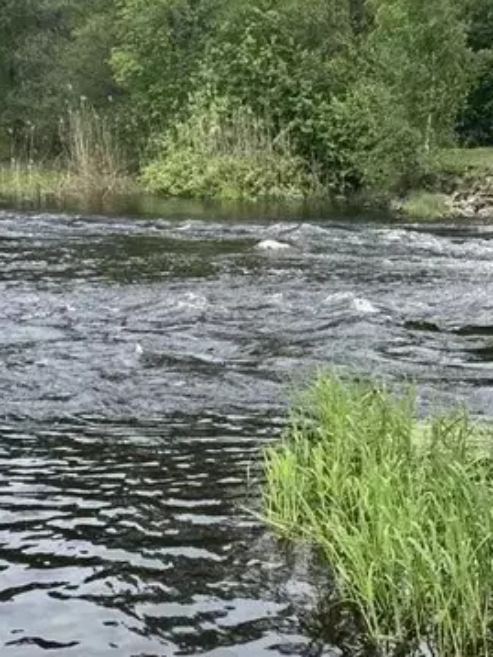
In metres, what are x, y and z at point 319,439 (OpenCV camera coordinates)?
(0.45, 0.67, 6.69)

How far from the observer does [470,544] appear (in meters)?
4.94

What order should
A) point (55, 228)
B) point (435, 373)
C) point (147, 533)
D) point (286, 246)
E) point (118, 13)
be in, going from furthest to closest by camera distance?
point (118, 13) → point (55, 228) → point (286, 246) → point (435, 373) → point (147, 533)

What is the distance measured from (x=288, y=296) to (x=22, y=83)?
29.1 meters

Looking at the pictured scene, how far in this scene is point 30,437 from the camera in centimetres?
810

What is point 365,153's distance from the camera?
2876cm

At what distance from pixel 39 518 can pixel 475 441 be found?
2582 mm

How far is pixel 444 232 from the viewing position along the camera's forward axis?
818 inches

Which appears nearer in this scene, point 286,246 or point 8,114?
point 286,246

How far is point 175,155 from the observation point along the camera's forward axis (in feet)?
99.1

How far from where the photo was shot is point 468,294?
13367 millimetres

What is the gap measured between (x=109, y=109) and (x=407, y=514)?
1269 inches

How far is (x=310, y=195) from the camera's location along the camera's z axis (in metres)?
28.7

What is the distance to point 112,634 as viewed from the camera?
508 cm

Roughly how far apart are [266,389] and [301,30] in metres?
24.9

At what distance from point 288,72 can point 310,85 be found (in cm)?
84

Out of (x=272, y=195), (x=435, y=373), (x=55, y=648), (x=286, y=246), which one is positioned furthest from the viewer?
(x=272, y=195)

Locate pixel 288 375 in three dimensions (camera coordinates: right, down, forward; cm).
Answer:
(37, 40, 954)

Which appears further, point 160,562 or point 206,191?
point 206,191

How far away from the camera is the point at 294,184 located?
1151 inches

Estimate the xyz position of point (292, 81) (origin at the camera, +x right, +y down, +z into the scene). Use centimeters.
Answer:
(132, -712, 3112)

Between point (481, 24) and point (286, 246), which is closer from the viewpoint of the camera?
point (286, 246)

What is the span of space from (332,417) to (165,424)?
210 cm
